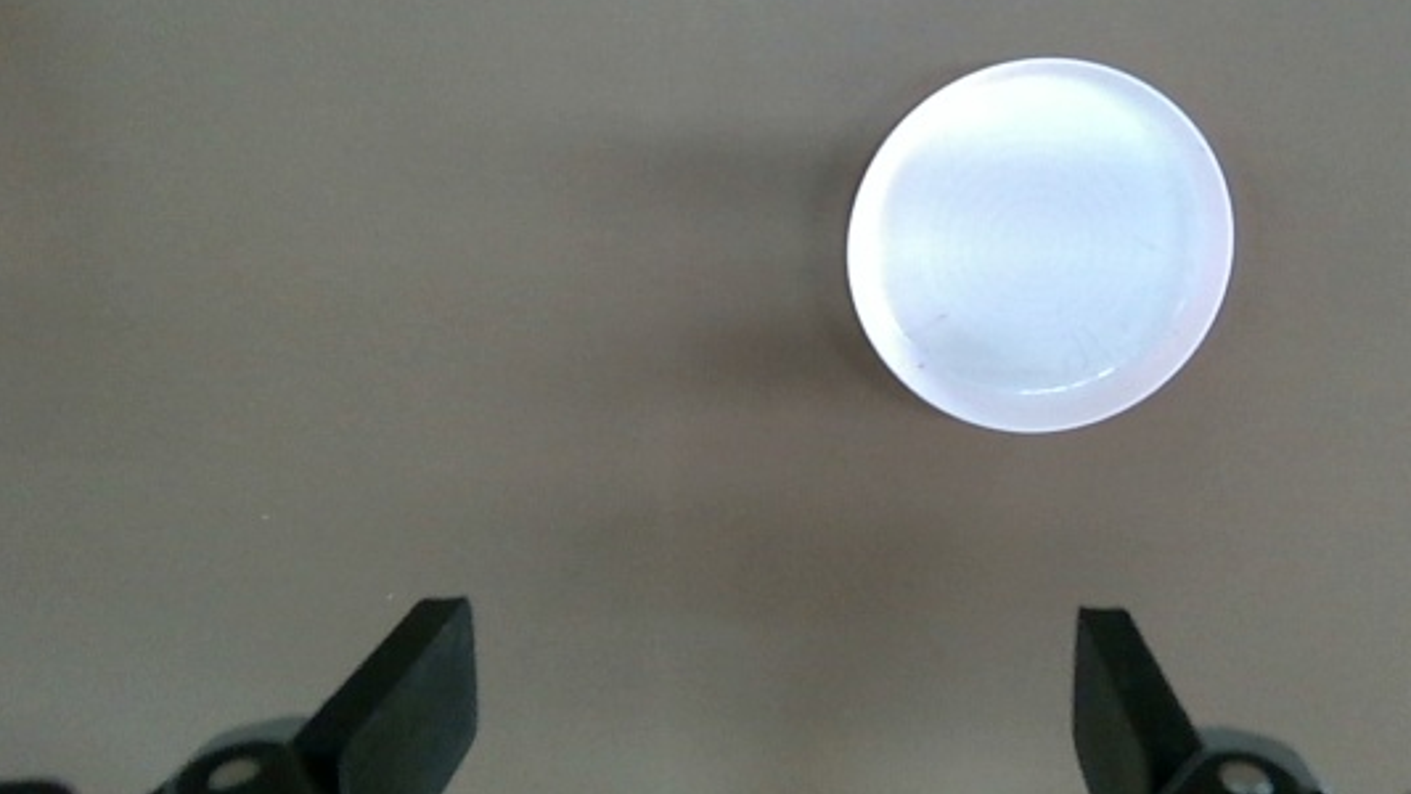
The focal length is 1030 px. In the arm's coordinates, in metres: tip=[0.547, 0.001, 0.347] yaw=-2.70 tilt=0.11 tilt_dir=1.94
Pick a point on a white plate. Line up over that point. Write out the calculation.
White plate: pixel (1044, 239)
Spot straight below the gripper: (826, 220)
Error right in the image: about 0.108 m
Error up in the image: about -0.010 m
Image right, in the arm's axes = (cos(yaw), sin(yaw)) = (cos(-2.70), sin(-2.70)) = (-0.904, -0.427)
Image up, in the arm's axes = (-sin(yaw), cos(yaw)) = (0.427, -0.904)
Move = error right * image right + error up * image up = 0.108 * (-0.904, -0.427) + (-0.010) * (0.427, -0.904) = (-0.102, -0.037) m
New position = tip + move = (0.547, 0.001) + (-0.102, -0.037) = (0.445, -0.036) m
Length of the move = sqrt((-0.102)^2 + (-0.037)^2) = 0.109 m
Lined up to begin with (within 0.02 m)? 0.109 >= 0.02, so no
